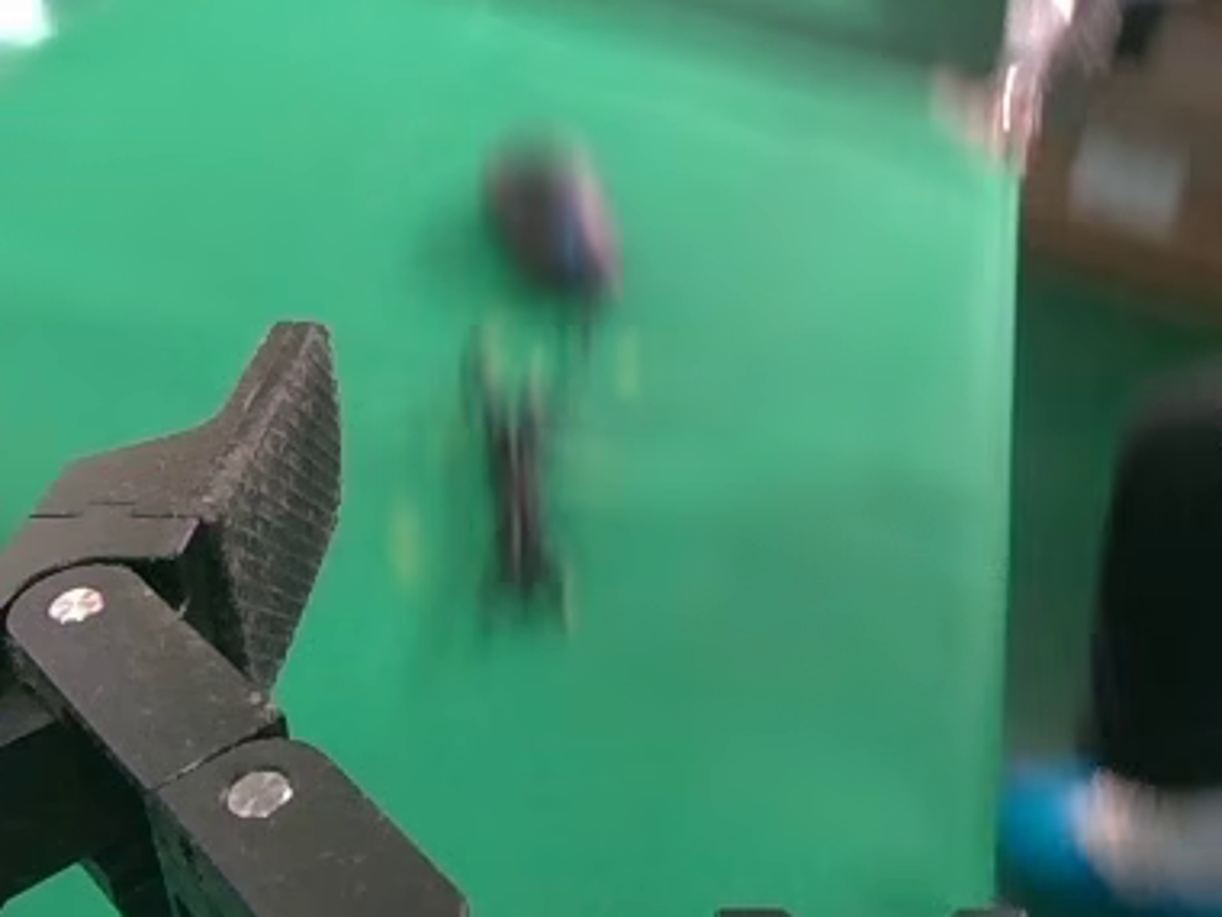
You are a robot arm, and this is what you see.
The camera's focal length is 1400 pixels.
- Determine the physical width of the mouse at (545, 201). Reply in plain English.
- Something like 4.7 centimetres.
- i need the depth for the mouse at (545, 201)
Reply in plain English.
- Roughly 52.9 centimetres.
